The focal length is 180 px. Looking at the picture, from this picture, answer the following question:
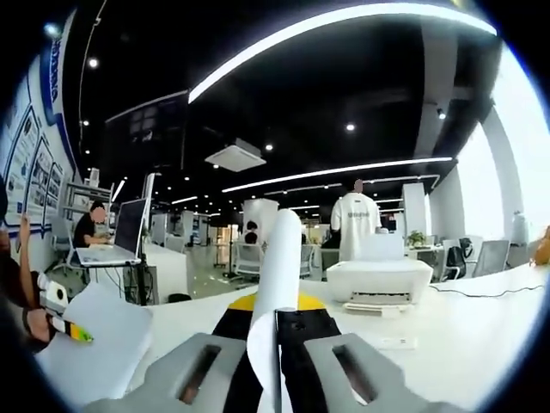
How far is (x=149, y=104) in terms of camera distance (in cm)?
57.3

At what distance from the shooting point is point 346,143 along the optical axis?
327.2cm

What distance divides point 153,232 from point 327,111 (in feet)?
13.840

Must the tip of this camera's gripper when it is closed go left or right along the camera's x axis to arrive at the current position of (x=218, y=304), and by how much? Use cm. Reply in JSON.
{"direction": "left", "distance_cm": 22.5}

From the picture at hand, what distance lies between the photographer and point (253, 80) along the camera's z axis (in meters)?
1.944

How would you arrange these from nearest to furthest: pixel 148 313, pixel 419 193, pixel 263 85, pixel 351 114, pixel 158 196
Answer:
pixel 148 313 < pixel 263 85 < pixel 351 114 < pixel 419 193 < pixel 158 196

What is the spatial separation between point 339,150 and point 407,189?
296.3 cm

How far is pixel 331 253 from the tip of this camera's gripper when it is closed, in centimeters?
200.8

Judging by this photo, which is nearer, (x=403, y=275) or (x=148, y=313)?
(x=148, y=313)

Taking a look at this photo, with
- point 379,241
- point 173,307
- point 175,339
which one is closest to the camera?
point 175,339

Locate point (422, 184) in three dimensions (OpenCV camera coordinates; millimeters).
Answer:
(4593, -768, 4261)

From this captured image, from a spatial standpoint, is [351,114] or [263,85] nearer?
[263,85]

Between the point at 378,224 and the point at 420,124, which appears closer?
the point at 378,224

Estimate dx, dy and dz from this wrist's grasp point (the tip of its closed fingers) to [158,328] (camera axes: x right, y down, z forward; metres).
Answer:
(-0.319, 0.258, 0.197)

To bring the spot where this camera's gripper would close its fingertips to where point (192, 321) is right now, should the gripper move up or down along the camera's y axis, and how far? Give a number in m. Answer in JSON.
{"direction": "down", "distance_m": 0.273}

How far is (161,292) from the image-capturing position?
1.554m

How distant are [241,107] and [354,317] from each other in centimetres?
288.0

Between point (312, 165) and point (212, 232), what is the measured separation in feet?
11.095

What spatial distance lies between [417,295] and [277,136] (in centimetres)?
330.9

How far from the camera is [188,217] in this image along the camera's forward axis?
16.354 feet

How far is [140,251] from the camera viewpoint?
567mm

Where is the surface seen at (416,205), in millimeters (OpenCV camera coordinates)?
(4285, -119, 4300)

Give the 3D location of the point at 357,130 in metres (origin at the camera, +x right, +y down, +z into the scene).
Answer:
(1.471, -1.420, 2.818)

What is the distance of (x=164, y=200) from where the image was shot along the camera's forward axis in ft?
16.706

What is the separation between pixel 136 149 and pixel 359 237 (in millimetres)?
1881

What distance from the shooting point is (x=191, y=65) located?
1.564m

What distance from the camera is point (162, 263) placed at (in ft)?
5.340
